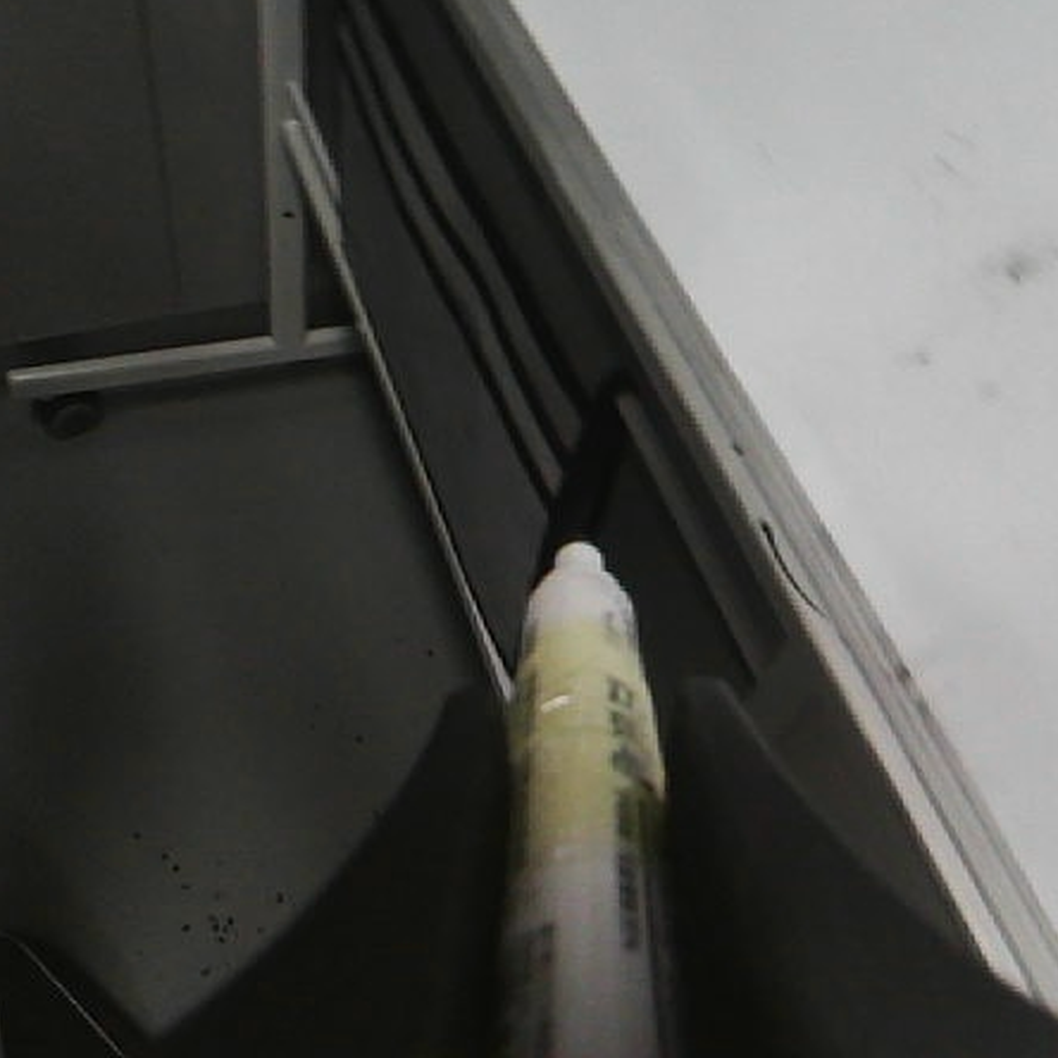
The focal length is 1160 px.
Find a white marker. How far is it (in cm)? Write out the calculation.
Position in the image: (582, 749)
Edges: (512, 798), (662, 802)
Size in pixels = sqrt((662 - 512)^2 + (802 - 798)^2) = 150 px
Real size ≈ 1.3 cm
Distance = focal length * real size / size in pixels = 1160 * 1.3 / 150 = 10.1 cm
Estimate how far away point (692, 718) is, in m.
0.104
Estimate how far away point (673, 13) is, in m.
0.409
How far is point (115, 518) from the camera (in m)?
1.243
